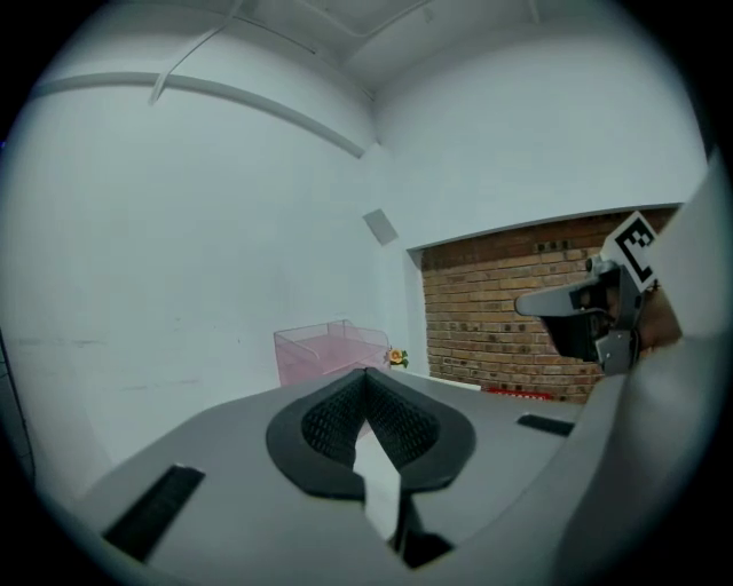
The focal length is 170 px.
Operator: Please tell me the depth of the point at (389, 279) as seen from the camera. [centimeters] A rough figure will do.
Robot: 103 centimeters
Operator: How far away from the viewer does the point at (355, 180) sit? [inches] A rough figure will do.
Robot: 38 inches
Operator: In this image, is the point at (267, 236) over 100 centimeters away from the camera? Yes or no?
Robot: no
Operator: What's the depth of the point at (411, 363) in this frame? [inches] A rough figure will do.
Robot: 38 inches
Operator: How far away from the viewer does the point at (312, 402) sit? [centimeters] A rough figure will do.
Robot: 7 centimeters
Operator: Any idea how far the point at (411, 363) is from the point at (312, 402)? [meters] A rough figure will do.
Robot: 1.02 meters
